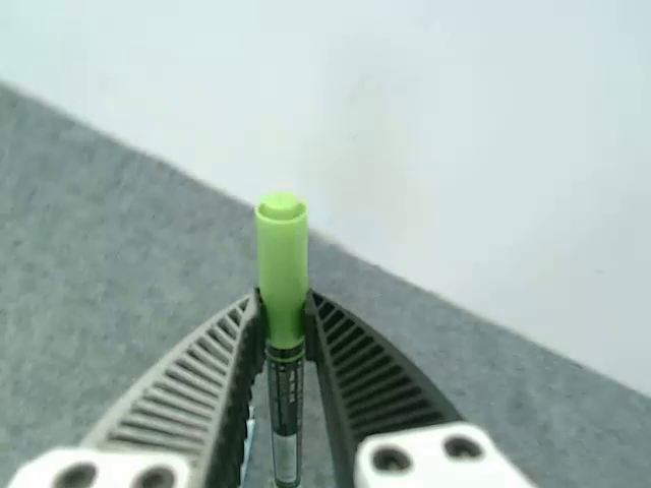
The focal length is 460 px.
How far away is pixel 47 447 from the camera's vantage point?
0.923 ft

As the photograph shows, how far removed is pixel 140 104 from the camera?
1.362ft

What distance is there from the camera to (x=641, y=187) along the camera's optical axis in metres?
0.347

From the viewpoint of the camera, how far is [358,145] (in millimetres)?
389

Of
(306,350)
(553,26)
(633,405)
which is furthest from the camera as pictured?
(633,405)

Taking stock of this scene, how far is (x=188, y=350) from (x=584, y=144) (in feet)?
1.083

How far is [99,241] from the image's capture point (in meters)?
0.349

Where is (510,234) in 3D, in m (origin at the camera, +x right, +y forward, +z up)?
(0.173, 0.423, 0.015)

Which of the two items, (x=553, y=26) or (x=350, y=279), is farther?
(x=350, y=279)

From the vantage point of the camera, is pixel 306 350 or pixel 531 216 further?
pixel 531 216

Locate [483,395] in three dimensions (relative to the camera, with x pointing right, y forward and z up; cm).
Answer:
(14.8, 42.2, -13.3)

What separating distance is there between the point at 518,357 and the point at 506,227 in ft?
0.448

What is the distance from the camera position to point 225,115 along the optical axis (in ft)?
1.328

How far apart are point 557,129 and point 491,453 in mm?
314

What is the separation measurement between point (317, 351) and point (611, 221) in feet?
1.180

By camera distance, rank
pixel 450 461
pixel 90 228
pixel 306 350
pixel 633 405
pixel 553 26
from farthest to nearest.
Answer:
pixel 633 405 → pixel 90 228 → pixel 553 26 → pixel 306 350 → pixel 450 461

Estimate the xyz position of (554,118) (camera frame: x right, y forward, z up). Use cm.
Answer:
(16.2, 32.1, 9.2)

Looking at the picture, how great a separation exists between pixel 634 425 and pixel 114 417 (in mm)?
557

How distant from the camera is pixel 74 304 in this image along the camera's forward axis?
0.324 metres

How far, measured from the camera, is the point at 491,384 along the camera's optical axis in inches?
16.96

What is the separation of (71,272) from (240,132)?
0.598 ft

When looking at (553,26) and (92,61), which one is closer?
(553,26)

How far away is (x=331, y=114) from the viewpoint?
0.372m
